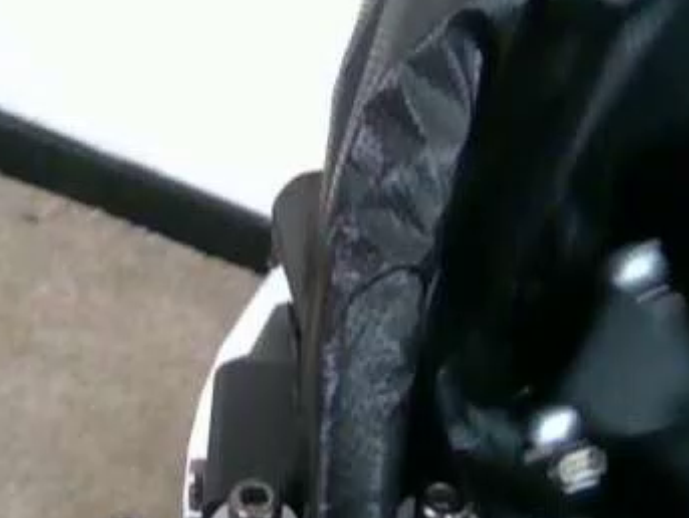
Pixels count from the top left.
**Would you say pixel column 119, row 492 is behind pixel column 207, row 191, depth-wise, from the camera's view?**
nope

**Would you say pixel column 230, row 446 is behind pixel column 278, row 107, depth-wise, from the camera's view?**
nope

**Would you say pixel column 163, row 15 is behind pixel column 262, row 187, depth-wise, from the camera's view?**
nope

**what's the real distance pixel column 207, row 191 to pixel column 278, row 107
Tell me briefly.**
Around 9.6 centimetres, point to point.

**What distance separates pixel column 77, row 41 from the camera? Tell me briefly.**
Estimated at 50.8 centimetres.

**Distance of pixel column 163, row 15 relative to pixel column 119, row 492? Answer in a sentence.**
I'd say 27.9 centimetres.

